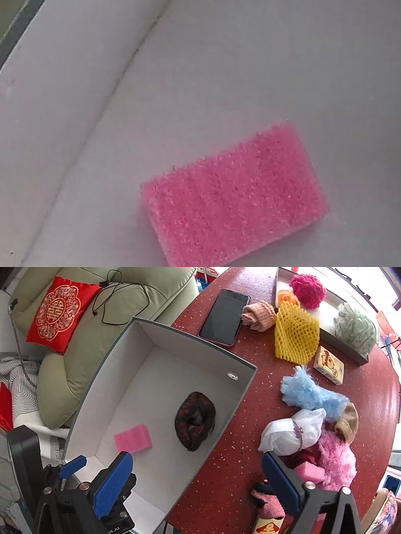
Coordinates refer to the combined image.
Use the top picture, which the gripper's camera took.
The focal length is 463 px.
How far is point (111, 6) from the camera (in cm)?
15.0
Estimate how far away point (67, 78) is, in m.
0.15
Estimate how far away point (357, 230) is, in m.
0.21
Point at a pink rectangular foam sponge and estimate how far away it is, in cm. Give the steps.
Pixel: (233, 201)
Opposite edges: (155, 237), (311, 167)
Size in the image = √((311 − 155)² + (237 − 167)²) = 171 px
True size ≈ 6.8 cm
Depth = focal length × true size ÷ size in the image = 463 × 6.8 ÷ 171 = 18.4 cm
